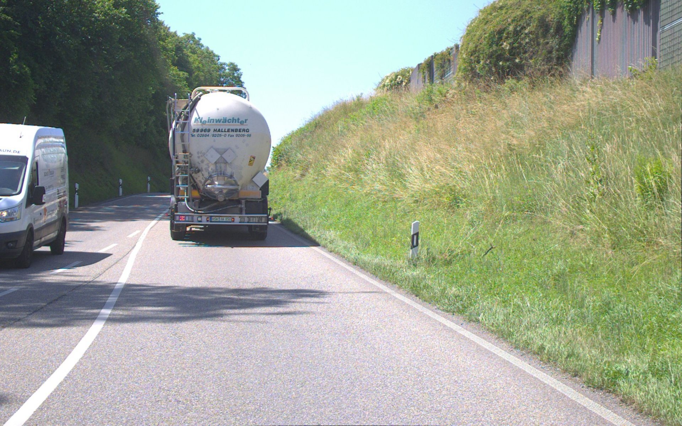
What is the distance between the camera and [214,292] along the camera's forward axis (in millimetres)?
17494

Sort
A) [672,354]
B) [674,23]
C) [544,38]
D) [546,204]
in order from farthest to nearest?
1. [544,38]
2. [674,23]
3. [546,204]
4. [672,354]

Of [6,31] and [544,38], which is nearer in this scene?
[544,38]

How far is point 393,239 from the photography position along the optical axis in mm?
27546

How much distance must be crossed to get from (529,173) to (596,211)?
20.3 ft

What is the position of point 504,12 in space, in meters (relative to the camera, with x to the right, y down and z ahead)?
(5.79, -6.81, 42.41)

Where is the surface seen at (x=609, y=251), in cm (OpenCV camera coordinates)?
(378, 60, 1702)

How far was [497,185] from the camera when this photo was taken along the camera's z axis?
25369mm

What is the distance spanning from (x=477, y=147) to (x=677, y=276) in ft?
53.9

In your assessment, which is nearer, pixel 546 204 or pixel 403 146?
pixel 546 204

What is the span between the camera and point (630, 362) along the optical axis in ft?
32.8

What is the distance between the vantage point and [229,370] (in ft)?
33.8

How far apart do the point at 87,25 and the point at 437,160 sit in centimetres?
2819

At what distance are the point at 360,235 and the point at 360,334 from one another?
642 inches

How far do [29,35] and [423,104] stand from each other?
59.4 ft

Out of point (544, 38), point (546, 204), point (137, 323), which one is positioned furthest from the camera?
point (544, 38)

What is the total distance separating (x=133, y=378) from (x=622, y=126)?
50.9ft

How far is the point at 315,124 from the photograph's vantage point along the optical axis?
60.0 metres

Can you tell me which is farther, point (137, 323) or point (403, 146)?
point (403, 146)

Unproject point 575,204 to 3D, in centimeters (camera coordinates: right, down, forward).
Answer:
(411, -8, 2110)

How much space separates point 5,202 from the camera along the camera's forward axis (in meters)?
22.5

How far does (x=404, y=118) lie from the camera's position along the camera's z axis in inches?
1796

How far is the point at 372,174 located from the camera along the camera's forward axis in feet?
135
